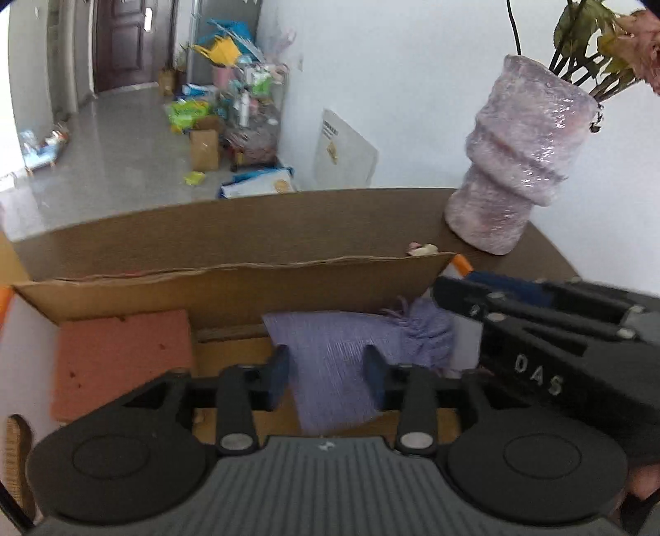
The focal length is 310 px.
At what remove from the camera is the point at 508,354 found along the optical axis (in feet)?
0.295

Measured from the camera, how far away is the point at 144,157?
5.751 feet

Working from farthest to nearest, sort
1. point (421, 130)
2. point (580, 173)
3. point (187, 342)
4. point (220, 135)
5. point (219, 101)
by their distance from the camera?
1. point (219, 101)
2. point (220, 135)
3. point (421, 130)
4. point (580, 173)
5. point (187, 342)

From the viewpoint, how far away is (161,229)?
26.8 cm

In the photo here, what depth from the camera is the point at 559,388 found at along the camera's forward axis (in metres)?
0.066

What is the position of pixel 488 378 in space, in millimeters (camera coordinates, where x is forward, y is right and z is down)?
(90, 54, 34)

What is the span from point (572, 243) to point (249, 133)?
169.1cm

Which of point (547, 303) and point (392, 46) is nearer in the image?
point (547, 303)

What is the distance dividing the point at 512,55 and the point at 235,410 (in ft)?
1.244

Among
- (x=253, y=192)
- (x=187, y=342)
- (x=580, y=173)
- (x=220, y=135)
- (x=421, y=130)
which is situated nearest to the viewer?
(x=187, y=342)

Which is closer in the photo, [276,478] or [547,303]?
[276,478]

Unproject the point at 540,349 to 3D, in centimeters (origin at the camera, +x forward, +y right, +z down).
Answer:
(7.5, 6.4, 2.2)

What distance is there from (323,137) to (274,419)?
119.7 centimetres

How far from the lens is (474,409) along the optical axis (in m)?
0.071

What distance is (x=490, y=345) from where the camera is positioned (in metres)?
0.100

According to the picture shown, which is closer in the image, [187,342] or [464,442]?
[464,442]

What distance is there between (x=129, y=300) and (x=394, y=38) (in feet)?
3.150

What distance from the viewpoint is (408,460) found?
5.1 cm

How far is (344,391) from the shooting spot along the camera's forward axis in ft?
0.522

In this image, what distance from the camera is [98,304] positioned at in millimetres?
157

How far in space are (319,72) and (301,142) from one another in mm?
365

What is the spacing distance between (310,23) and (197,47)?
46.73 inches

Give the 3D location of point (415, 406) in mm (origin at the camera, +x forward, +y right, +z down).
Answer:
(77, 24, 36)
